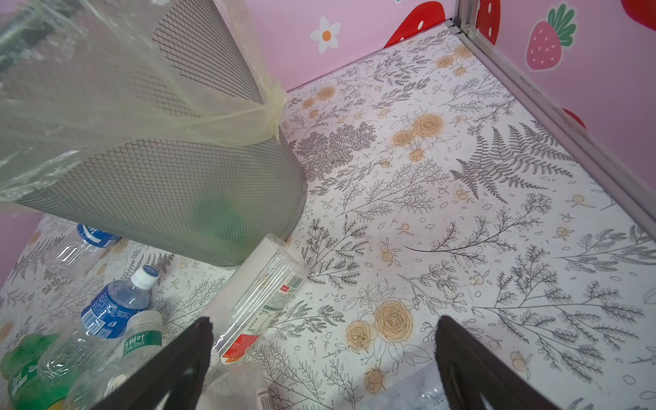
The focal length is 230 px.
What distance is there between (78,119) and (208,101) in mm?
70

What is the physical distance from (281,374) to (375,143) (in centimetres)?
32.2

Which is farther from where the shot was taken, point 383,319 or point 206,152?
point 383,319

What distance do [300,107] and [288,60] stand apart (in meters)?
0.114

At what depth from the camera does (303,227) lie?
0.344m

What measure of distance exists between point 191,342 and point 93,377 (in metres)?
0.357

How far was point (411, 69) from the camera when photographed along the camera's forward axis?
42.6 centimetres

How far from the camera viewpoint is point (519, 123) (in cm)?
30.8

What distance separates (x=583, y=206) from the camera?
24.1 cm

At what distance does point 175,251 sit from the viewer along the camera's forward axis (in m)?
0.269

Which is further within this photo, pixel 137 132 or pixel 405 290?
pixel 405 290

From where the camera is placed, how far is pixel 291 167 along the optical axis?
323mm

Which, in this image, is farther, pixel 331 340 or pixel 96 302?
pixel 96 302

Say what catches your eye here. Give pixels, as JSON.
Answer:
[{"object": "clear flat-sided bottle", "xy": [262, 295]}, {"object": "grey mesh bin", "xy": [160, 185]}]

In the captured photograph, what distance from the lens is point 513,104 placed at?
0.324 metres

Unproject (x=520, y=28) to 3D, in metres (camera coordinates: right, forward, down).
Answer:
(0.319, 0.373, -0.261)

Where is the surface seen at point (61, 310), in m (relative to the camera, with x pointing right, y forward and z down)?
(-0.503, 0.438, 0.198)

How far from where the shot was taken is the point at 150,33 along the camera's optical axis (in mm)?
122
